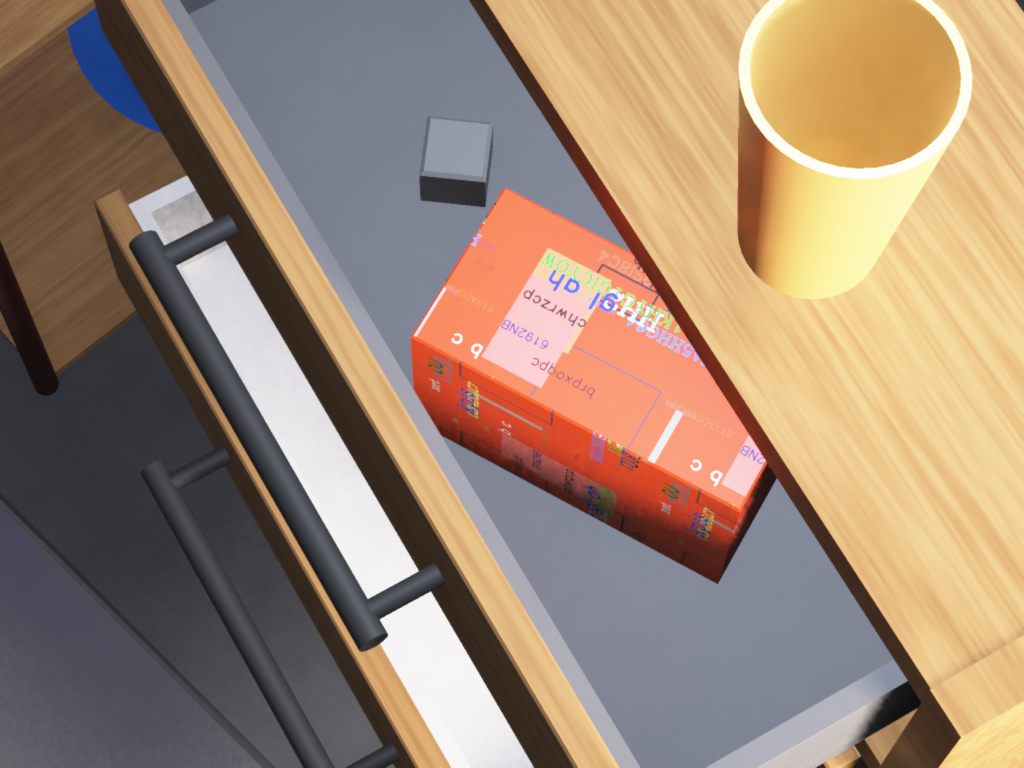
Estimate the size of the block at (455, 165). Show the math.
Real size ≈ 3.1 cm
Opposite edges: (451, 203), (460, 119)
Size in the image = √((460 − 451)² + (203 − 119)²) = 84 px
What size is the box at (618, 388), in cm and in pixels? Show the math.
Real size ≈ 12.3 cm
Opposite edges: (439, 292), (772, 471)
Size in the image = √((772 − 439)² + (471 − 292)²) = 378 px
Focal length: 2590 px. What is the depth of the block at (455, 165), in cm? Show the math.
Depth = focal length × real size / size in the image = 2590 × 3.1 / 84 = 95.6 cm
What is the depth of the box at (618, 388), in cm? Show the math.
Depth = focal length × real size / size in the image = 2590 × 12.3 / 378 = 84.3 cm
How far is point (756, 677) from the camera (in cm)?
88.4
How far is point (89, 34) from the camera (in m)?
1.433
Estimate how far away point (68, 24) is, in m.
1.113
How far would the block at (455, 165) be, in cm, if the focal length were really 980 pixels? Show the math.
Depth = focal length × real size / size in the image = 980 × 3.1 / 84 = 36.2 cm
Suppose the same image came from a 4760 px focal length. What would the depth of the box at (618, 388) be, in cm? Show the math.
Depth = focal length × real size / size in the image = 4760 × 12.3 / 378 = 154.9 cm
